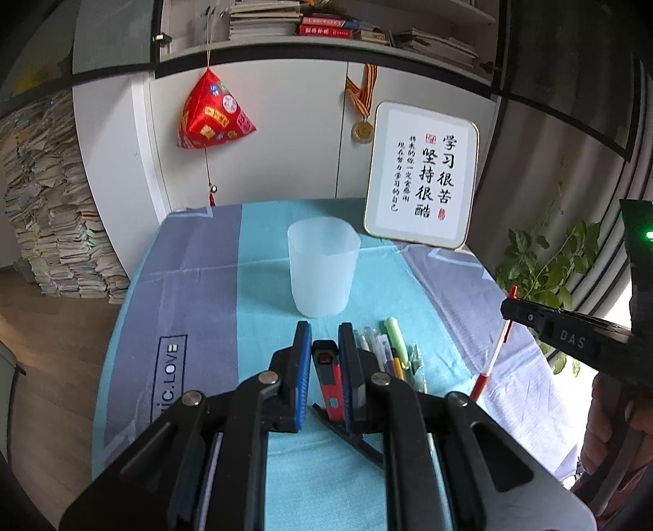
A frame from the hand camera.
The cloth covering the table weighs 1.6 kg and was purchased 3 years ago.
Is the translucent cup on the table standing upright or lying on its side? Standing upright
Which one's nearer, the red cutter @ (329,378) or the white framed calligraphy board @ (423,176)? The red cutter is closer.
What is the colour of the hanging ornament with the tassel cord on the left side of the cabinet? The hanging ornament is mainly red.
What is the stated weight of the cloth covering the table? 1.6 kg
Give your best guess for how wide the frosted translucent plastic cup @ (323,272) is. Somewhere near 68mm.
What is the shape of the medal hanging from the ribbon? The medal is round.
